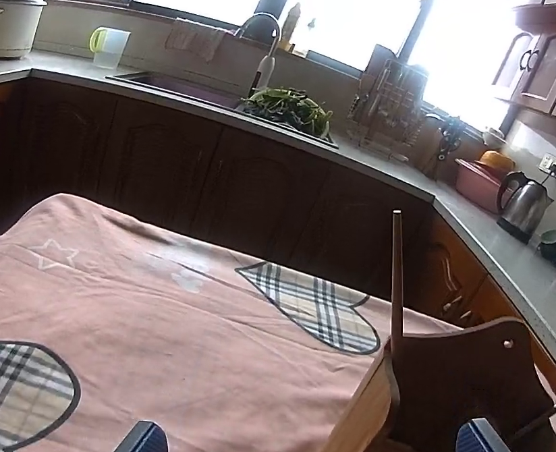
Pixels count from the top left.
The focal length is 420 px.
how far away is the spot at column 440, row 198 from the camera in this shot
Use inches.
51.4 inches from the camera.
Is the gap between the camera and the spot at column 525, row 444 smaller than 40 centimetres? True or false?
True.
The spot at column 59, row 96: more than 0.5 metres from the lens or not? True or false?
True.
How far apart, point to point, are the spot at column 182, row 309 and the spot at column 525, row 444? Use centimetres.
Just about 33.6 centimetres.
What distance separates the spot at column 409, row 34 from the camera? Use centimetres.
Roughly 179.4 centimetres from the viewpoint.
